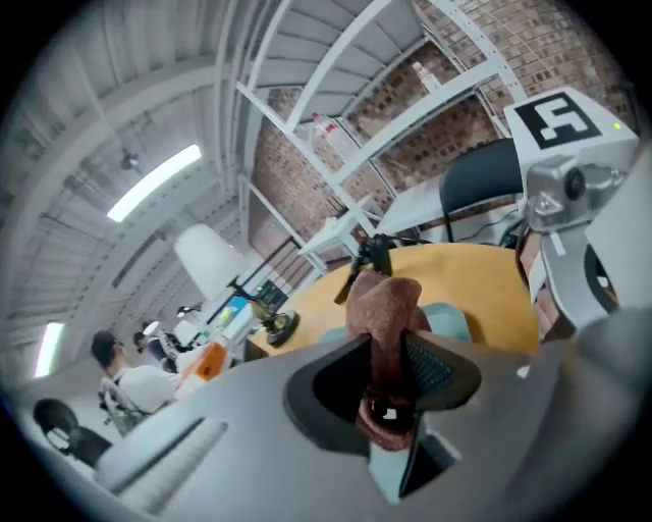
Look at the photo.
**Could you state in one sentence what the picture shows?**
The picture shows a wide-angle view from a gripper holding a brown cloth near a table in an indoor workspace with people in the background.

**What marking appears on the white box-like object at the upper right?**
It bears a black square marker with a white blocky pattern inside.

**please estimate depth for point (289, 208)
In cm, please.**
255.0

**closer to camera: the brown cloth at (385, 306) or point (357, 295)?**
brown cloth at (385, 306)

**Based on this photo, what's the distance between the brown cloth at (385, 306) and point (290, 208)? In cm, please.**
268.1

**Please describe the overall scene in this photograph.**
A gripper holds a brown cloth in front of a table with a yellow-orange top, on which a lamp with a white shade appears to stand. The room has a brick wall, white metal beams and a pale ceiling with bright elongated lights. People are seated in the background on the left, and a dark chair is visible on the right.

